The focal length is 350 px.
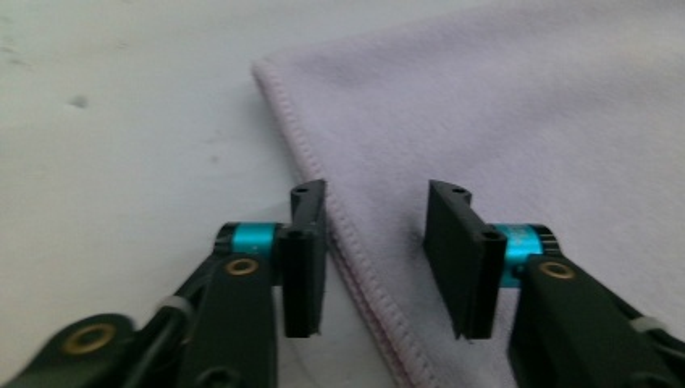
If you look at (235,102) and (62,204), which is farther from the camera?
(235,102)

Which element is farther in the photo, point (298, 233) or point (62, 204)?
point (62, 204)

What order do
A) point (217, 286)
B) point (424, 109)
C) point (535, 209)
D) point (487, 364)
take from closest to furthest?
1. point (217, 286)
2. point (487, 364)
3. point (535, 209)
4. point (424, 109)

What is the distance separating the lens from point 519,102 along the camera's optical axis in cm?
14.0

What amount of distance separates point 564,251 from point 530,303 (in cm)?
4.4

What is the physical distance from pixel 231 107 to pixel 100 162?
4.9 cm

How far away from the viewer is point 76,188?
0.113m

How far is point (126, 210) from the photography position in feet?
0.364

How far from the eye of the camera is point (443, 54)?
153 mm

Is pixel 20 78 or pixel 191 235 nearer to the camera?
pixel 191 235

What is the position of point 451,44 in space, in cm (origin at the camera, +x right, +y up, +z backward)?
(4.9, 6.7, -15.6)

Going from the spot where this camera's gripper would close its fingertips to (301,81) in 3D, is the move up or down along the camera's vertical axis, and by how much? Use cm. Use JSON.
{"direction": "up", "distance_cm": 4.8}

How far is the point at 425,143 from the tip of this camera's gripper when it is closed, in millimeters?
32

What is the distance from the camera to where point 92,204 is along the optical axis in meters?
0.111

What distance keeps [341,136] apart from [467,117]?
0.164 ft

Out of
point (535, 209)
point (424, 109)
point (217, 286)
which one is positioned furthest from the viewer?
point (424, 109)

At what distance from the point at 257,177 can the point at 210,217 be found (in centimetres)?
2.1

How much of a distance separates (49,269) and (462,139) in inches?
5.30

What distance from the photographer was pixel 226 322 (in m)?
0.055

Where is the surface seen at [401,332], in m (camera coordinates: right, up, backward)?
(0.015, -0.035, -0.089)

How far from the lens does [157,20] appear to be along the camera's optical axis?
0.159 m

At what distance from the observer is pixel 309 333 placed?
7.5cm

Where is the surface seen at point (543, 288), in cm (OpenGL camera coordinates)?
(3.6, -1.7, -6.3)

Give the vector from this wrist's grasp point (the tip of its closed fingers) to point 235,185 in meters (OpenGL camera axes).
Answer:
(-0.046, 0.010, -0.006)

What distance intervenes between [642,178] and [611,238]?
36 millimetres

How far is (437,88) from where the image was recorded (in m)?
0.141

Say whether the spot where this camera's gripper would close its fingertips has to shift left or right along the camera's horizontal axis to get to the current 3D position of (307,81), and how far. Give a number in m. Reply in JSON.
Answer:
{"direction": "left", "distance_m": 0.022}
